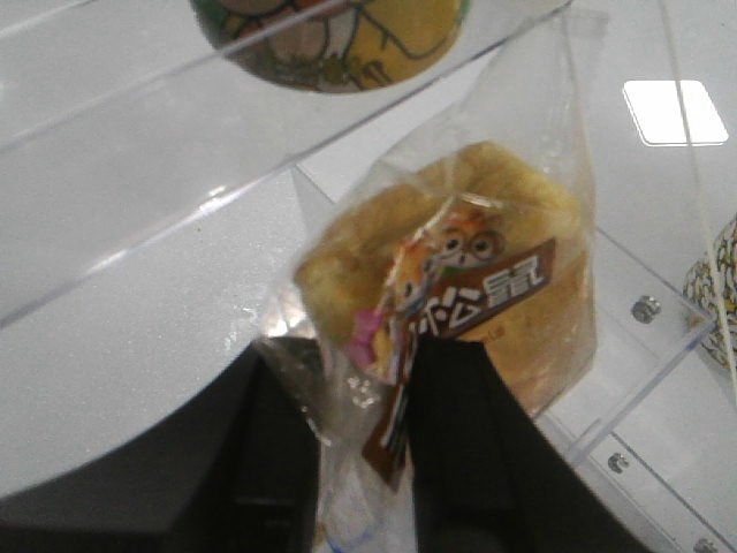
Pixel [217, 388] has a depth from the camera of 0.094 metres.
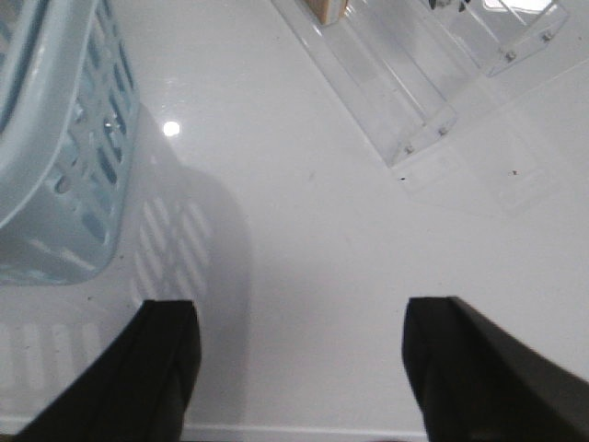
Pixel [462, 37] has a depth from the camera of 0.332 metres.
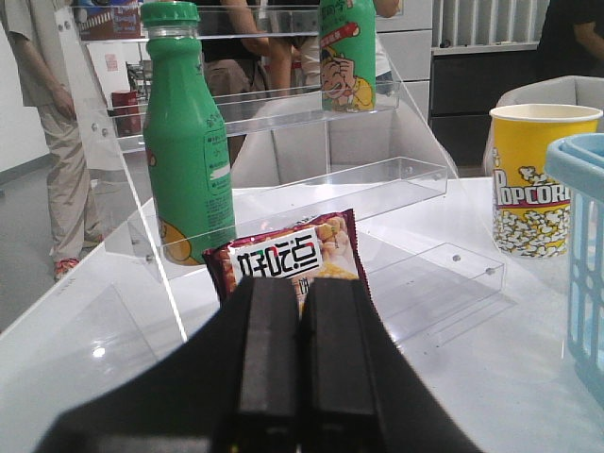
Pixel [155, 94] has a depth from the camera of 0.356 metres.
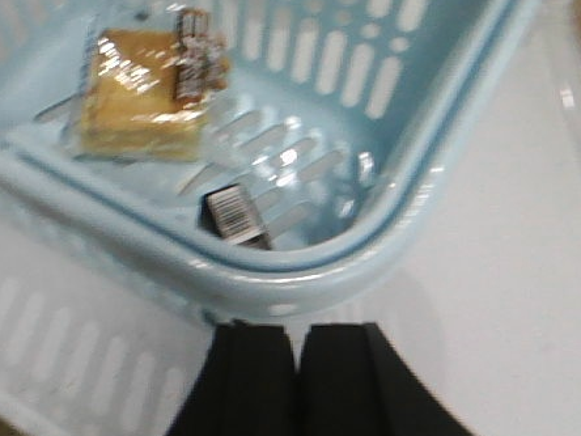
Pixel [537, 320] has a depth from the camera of 0.405 metres.
